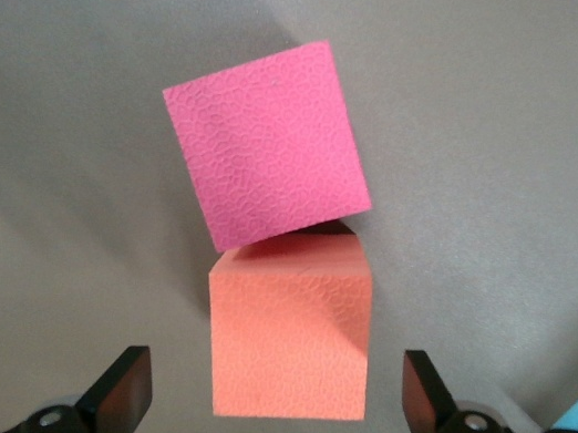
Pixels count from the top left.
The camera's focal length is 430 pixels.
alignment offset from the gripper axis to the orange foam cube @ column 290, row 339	right by 0.5cm, up by 1.5cm
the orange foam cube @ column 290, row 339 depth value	15.9cm
